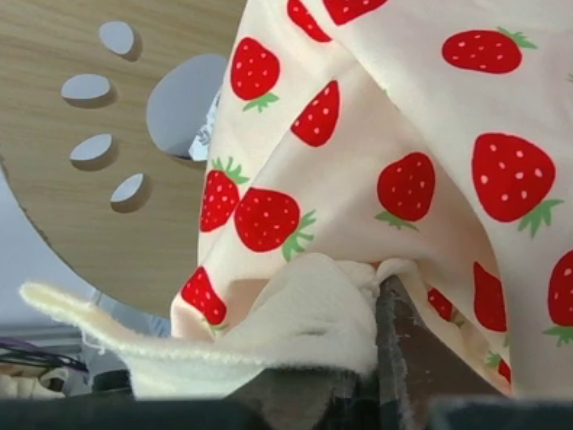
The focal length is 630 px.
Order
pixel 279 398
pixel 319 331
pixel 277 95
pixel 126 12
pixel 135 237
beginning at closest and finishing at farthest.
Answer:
pixel 279 398 < pixel 319 331 < pixel 277 95 < pixel 126 12 < pixel 135 237

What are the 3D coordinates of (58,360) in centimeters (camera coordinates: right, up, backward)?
(-27.6, -17.9, -81.8)

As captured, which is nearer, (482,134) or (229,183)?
(482,134)

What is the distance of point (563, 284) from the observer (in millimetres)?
128

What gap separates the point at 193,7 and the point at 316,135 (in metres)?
0.12

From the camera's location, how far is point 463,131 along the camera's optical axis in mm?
137

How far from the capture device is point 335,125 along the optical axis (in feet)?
0.49

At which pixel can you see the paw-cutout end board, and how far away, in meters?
(90, 28), 0.234 meters

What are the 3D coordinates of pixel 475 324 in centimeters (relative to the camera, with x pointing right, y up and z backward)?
(4.5, -2.6, -14.6)

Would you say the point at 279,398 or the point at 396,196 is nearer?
the point at 279,398

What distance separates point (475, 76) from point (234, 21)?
0.456 ft

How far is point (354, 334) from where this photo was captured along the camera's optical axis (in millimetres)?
101

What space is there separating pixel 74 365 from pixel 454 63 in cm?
76.6

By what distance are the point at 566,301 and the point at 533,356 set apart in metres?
0.01

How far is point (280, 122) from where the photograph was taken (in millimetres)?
162

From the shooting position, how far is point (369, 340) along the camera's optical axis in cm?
9.9

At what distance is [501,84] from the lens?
142 millimetres

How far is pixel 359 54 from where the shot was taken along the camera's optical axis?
15.0cm
